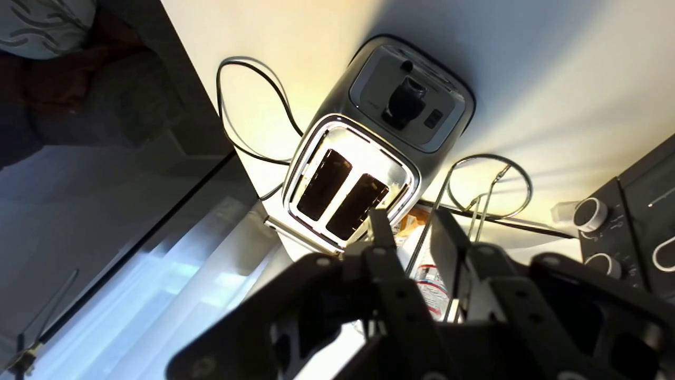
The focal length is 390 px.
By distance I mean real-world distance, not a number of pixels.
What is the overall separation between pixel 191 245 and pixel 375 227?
136.8cm

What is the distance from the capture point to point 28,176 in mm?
1671

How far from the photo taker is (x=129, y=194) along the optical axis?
6.297ft

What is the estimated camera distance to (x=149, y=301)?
4.037 feet

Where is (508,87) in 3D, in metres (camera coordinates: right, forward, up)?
(0.216, 0.499, 0.136)

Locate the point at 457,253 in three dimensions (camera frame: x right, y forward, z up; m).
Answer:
(0.041, 0.134, -0.021)

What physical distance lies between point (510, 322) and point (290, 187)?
1.459ft

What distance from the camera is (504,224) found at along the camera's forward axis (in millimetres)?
649

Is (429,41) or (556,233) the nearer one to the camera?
(429,41)

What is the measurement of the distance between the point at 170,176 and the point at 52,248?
61.7cm

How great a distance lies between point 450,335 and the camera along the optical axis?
92 millimetres

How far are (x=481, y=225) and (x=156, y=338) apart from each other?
1.029 m

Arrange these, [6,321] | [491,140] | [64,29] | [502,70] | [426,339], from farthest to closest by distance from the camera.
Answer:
1. [6,321]
2. [64,29]
3. [491,140]
4. [502,70]
5. [426,339]

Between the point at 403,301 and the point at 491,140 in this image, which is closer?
the point at 403,301

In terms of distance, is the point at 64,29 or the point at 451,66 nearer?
the point at 451,66

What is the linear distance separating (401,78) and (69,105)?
1.244 meters

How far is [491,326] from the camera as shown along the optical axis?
0.096 meters

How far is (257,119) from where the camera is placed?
2.456ft

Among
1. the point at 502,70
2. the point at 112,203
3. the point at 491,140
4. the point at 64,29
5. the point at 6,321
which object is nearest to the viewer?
the point at 502,70

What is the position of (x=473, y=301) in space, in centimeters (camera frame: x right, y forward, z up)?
(4.2, 12.2, -3.4)

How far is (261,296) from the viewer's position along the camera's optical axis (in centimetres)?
10.4

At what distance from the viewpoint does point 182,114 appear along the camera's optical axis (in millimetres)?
1363

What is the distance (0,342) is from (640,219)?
1.954 metres
